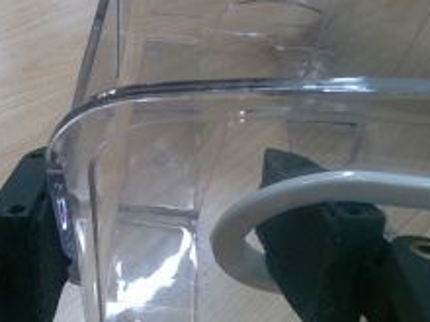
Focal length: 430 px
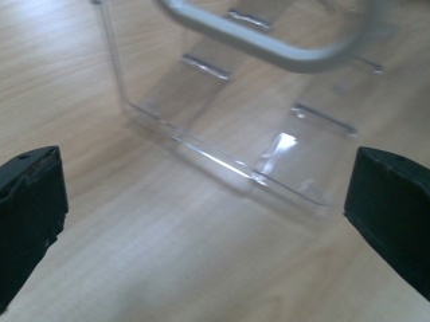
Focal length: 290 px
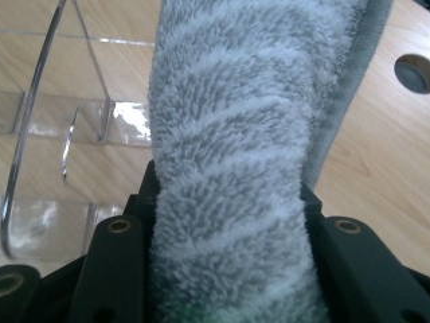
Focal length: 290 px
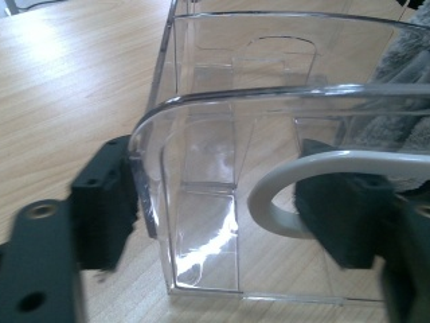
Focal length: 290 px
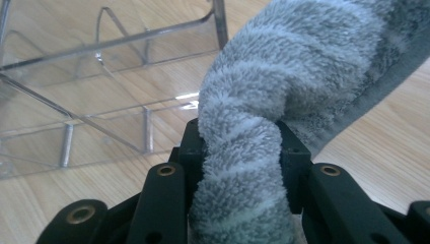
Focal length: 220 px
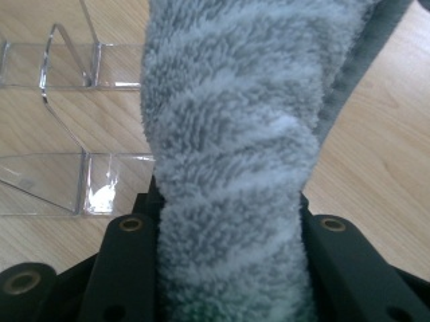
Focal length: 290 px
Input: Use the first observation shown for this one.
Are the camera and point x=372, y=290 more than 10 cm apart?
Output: no
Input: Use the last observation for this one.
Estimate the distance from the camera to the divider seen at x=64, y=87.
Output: 22.1 cm
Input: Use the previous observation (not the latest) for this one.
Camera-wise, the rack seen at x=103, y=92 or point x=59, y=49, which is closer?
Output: the rack seen at x=103, y=92
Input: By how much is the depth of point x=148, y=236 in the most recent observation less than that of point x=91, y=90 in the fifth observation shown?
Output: 15.8 cm
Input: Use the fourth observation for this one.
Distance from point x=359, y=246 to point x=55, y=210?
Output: 8.0 cm
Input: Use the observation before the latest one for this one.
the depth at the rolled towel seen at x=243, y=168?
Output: 7.4 cm
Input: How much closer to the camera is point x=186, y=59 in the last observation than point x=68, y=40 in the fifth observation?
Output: 19.9 cm
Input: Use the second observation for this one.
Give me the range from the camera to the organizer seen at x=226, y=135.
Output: 20.5 cm
